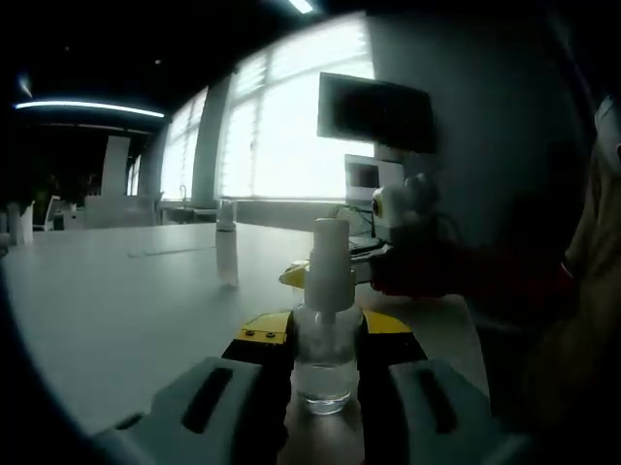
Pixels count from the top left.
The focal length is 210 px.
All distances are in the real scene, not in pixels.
Can you estimate how far point 364,157 is from point 453,318?
About 34.8 in, straight-line.
Need the closer of point 364,157 and point 151,176 to the camera.
I'd say point 364,157.
what's the real distance point 492,228 to point 151,176
That's roughly 224.8 in.
How far does point 492,228 lie from the point of view of this shot?
It's 28.8 in away.
